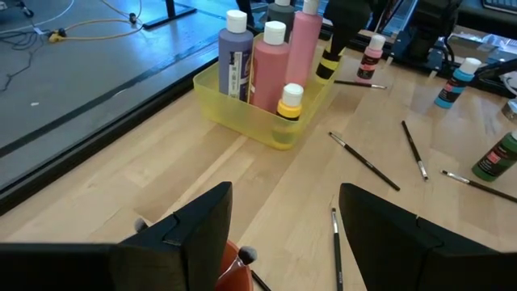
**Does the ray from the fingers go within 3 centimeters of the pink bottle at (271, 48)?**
Nope.

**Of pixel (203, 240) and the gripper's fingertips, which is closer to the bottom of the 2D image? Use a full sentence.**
Pixel (203, 240) is closer to the bottom edge than the gripper's fingertips.

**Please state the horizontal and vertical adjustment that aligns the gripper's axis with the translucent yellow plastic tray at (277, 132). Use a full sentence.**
The sideways and vertical offset from the gripper's axis to the translucent yellow plastic tray at (277, 132) is 1.3 centimeters to the right and 5.3 centimeters down.

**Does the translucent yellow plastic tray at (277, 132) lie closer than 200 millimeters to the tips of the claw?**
Nope.

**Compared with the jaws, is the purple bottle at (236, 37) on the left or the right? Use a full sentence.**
Relative to the gripper, the purple bottle at (236, 37) is on the left.

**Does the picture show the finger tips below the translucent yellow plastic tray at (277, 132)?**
Yep.

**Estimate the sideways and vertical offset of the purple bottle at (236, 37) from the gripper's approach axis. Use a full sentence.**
Aligning the claw with the purple bottle at (236, 37) in gripper coordinates takes 4.5 centimeters to the left and 7.6 centimeters up.

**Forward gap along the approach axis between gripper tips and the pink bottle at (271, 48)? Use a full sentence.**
Only counting the approach direction, the pink bottle at (271, 48) is forward of the fingertip plane by 26.9 centimeters.

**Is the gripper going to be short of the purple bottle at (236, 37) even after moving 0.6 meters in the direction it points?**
Nope.

